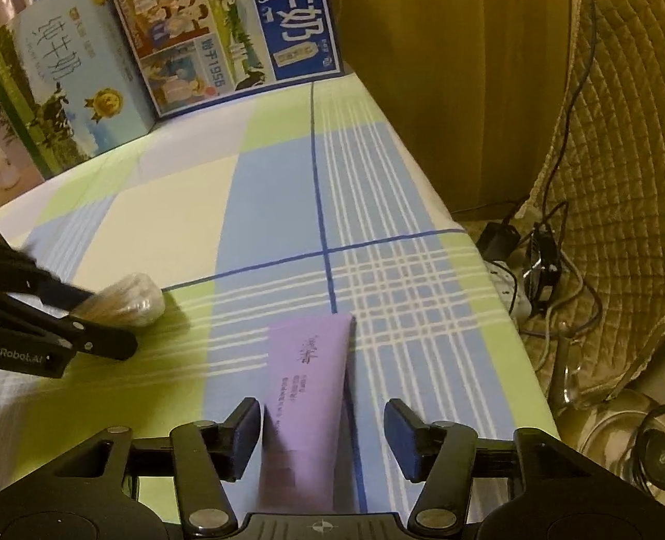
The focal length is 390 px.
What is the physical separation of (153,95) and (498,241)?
22.73 inches

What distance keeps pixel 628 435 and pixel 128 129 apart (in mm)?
694

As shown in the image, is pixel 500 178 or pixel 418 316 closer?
pixel 418 316

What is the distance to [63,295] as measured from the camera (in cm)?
22.6

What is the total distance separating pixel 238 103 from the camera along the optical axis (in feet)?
1.607

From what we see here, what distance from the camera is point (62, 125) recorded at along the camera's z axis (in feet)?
1.436

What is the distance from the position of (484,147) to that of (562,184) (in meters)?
0.179

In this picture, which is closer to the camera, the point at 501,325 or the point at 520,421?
the point at 520,421

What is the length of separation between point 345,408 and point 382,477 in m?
0.038

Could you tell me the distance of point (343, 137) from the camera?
0.360 metres

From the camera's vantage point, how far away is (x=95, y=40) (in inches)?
14.61

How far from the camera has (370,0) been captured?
0.505 m

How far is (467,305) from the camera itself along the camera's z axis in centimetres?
20.3

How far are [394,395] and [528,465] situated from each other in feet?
0.356

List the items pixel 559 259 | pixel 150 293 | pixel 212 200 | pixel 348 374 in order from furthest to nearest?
1. pixel 559 259
2. pixel 212 200
3. pixel 150 293
4. pixel 348 374

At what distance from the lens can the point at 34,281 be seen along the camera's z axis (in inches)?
8.04

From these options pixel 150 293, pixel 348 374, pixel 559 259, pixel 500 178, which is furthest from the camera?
pixel 500 178

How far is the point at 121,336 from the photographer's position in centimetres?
20.3

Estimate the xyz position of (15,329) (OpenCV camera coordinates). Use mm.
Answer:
(-148, 23, 134)

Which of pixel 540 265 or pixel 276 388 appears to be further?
pixel 540 265

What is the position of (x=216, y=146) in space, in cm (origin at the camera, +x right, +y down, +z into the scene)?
(-12.7, -13.9, 40.1)

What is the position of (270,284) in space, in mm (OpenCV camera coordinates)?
(-39, 9, 239)

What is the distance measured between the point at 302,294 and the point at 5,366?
16.9 centimetres
